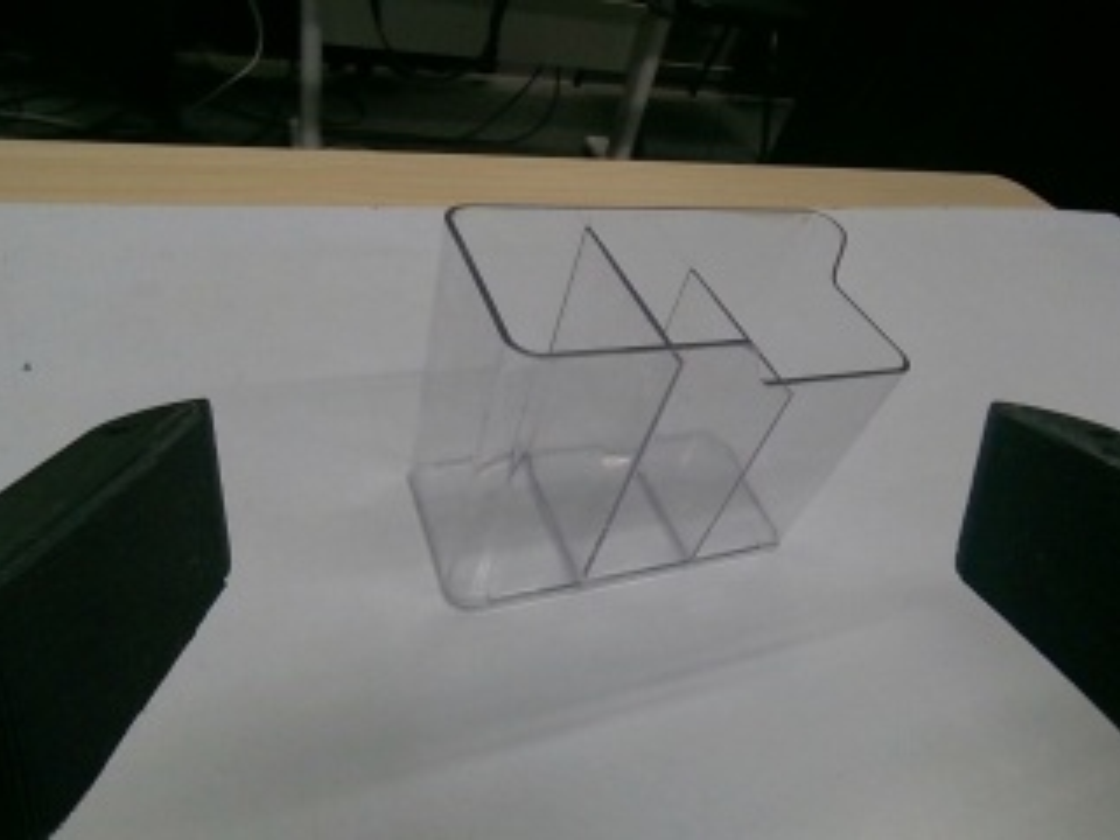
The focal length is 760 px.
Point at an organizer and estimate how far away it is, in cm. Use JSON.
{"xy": [663, 372], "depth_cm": 17.9}
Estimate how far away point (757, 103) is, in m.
2.417
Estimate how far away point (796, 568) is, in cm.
27.0
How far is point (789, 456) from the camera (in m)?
0.227
